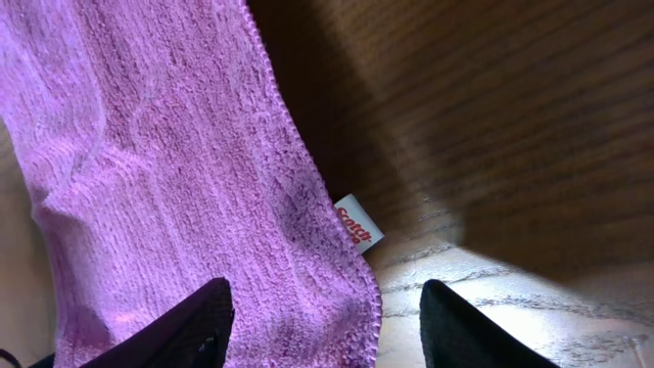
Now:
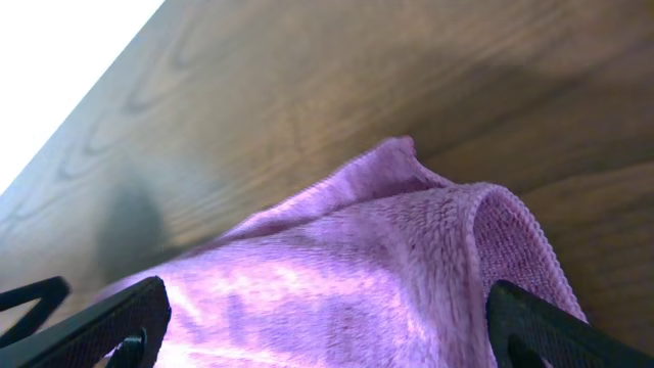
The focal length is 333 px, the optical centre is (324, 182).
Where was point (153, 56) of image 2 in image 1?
out of view
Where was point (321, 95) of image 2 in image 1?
out of view
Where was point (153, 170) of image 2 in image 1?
out of view
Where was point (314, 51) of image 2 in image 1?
out of view
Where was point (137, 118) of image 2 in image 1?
out of view
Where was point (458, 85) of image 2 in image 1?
out of view
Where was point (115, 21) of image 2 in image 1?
out of view
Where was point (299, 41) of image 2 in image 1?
out of view
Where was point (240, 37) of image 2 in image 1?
out of view
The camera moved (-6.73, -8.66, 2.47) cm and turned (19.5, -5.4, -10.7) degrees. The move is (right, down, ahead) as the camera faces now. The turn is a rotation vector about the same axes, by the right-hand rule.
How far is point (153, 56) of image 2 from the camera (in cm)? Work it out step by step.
Match in image 1: out of view, so can't triangulate
Depth by eye ≈ 35.0 cm
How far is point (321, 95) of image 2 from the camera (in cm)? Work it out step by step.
Match in image 1: out of view, so can't triangulate
Depth by eye ≈ 19.8 cm
